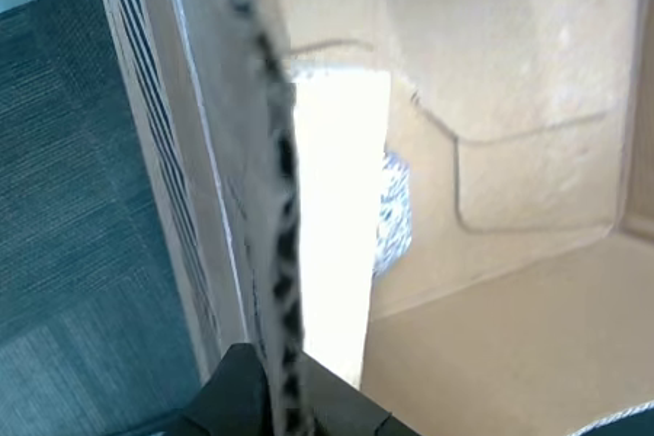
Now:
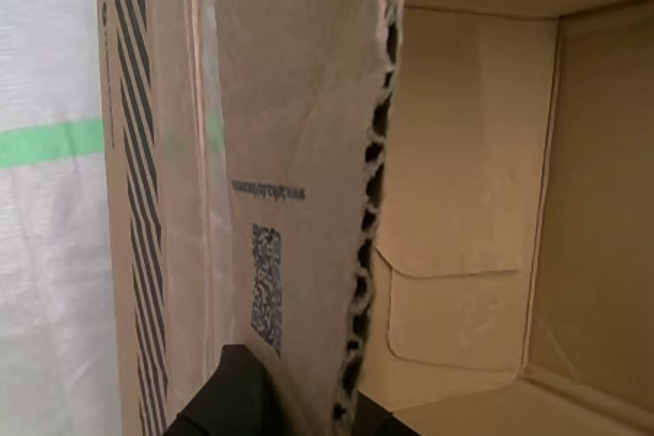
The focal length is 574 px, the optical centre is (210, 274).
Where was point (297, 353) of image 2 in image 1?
on the gripper
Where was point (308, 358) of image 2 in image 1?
on the gripper
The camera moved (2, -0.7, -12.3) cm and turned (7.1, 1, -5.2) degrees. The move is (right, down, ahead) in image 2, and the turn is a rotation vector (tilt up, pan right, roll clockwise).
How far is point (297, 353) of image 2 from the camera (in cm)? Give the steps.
In image 1: it moves with the camera, so can't triangulate
Estimated depth ~ 7.9 cm
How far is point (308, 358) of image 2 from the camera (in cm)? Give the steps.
In image 1: it moves with the camera, so can't triangulate
Estimated depth ~ 7.5 cm
